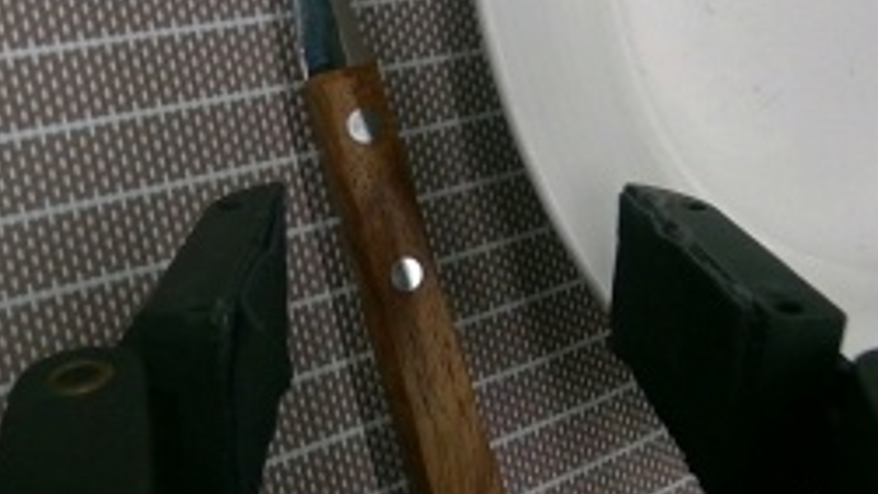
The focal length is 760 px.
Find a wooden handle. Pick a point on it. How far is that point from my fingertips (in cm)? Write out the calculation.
Where the fingertips would meet: at (447, 239), depth: about 11.2 cm
Wooden handle: at (407, 310), depth: about 13.3 cm
Forward = object depth - fingertip depth = 13.3 - 11.2 = 2.1 cm
Right of the fingertips: about -0.5 cm
Down from the fingertips: about 1.3 cm
Distance = sqrt(forward^2 + right^2 + down^2) = sqrt(2.1^2 + (-0.5)^2 + 1.3^2) = 2.5 cm
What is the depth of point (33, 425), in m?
0.060
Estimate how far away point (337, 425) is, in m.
0.139
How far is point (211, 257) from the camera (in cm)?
8.1
